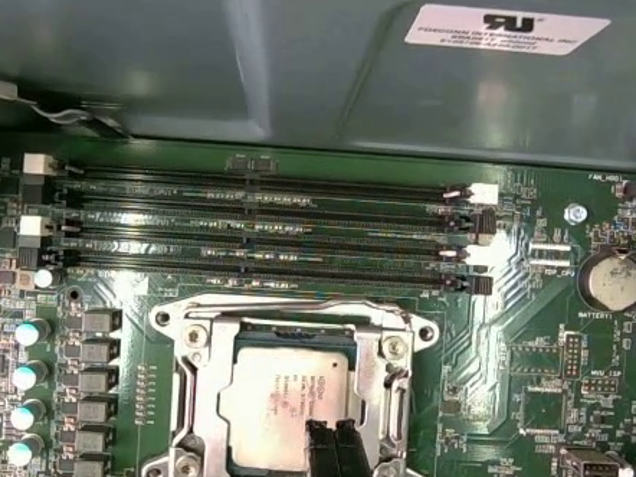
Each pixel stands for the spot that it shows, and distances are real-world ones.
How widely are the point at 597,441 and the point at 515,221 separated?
0.088 m

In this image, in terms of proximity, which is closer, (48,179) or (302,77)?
(302,77)

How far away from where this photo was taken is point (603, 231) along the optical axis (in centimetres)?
21.4

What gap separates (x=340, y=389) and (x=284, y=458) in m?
0.031

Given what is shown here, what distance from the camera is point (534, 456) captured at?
21.0cm

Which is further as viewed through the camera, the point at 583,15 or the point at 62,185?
the point at 62,185

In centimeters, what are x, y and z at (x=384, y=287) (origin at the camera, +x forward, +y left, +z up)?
(20.7, -2.4, -1.8)

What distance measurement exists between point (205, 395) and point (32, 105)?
0.110 m

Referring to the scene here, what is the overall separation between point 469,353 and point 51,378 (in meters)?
0.152

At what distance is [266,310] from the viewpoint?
0.203 meters

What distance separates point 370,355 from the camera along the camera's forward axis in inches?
7.87

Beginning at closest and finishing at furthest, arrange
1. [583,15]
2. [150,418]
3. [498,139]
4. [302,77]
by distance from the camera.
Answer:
1. [583,15]
2. [302,77]
3. [498,139]
4. [150,418]

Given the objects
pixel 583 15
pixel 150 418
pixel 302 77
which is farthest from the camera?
pixel 150 418

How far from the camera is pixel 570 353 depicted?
0.212 metres

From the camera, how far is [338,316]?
205 millimetres

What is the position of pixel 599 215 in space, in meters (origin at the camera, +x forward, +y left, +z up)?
(0.214, -0.104, 0.008)

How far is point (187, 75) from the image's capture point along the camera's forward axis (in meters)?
0.148

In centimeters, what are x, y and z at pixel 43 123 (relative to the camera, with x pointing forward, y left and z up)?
(19.7, 9.6, 4.0)

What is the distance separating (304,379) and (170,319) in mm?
52

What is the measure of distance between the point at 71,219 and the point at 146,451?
8.7cm

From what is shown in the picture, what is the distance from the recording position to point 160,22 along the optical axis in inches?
4.41

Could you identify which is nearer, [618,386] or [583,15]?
[583,15]

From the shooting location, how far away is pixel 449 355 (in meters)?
0.209
